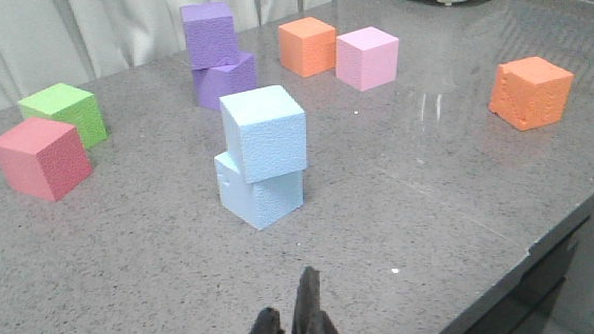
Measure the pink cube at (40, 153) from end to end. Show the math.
Actual size ~ 9.2 cm
Opposite edges: (24, 120), (62, 196)
Size in the image = sqrt((62 - 24)**2 + (196 - 120)**2) = 85 px
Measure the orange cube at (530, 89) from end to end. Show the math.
Actual size ~ 9.1 cm
Opposite edges: (520, 128), (539, 57)
Size in the image = sqrt((539 - 520)**2 + (128 - 57)**2) = 73 px
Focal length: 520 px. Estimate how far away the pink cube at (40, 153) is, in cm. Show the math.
Distance = focal length * actual size / size in the image = 520 * 9.2 / 85 = 56.3 cm
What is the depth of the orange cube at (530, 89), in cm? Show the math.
Distance = focal length * actual size / size in the image = 520 * 9.1 / 73 = 64.8 cm
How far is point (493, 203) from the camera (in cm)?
52.2
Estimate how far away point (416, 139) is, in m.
0.620
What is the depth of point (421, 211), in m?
0.517
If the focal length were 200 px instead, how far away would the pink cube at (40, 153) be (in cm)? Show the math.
Distance = focal length * actual size / size in the image = 200 * 9.2 / 85 = 21.6 cm
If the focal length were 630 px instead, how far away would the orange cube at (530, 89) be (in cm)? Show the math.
Distance = focal length * actual size / size in the image = 630 * 9.1 / 73 = 78.5 cm
